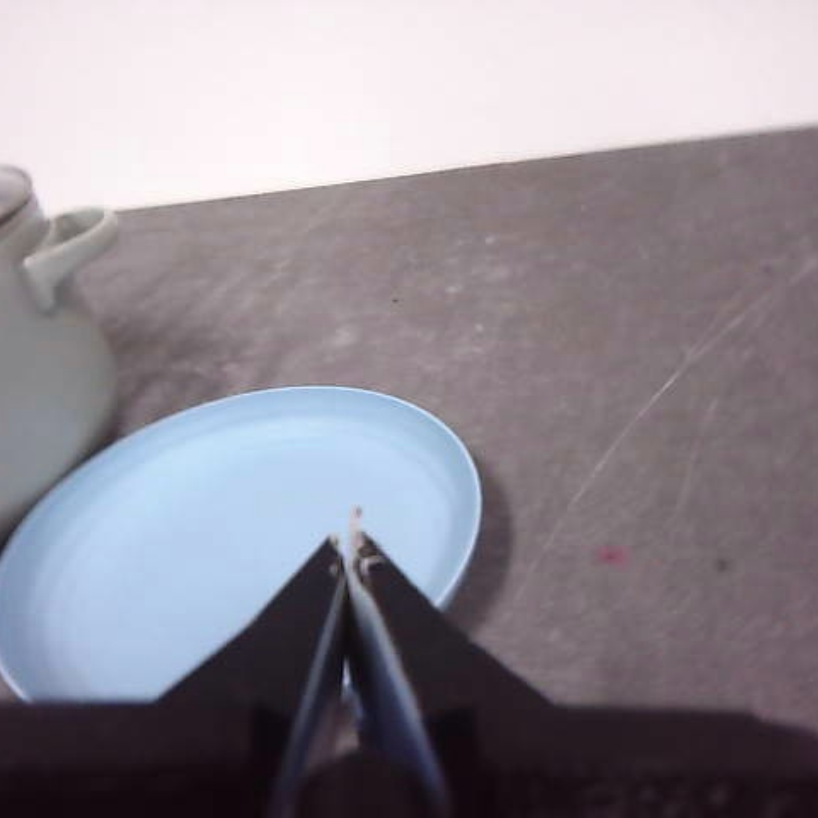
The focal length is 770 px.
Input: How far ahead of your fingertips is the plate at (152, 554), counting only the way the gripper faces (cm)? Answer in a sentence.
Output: In the gripper's forward direction, the gap from the tips to the plate at (152, 554) measures 17 cm.
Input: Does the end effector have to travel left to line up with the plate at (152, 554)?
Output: yes
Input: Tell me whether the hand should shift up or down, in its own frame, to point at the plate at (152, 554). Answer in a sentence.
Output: To aim directly at the plate at (152, 554), the end effector must shift, in its own frame, down.
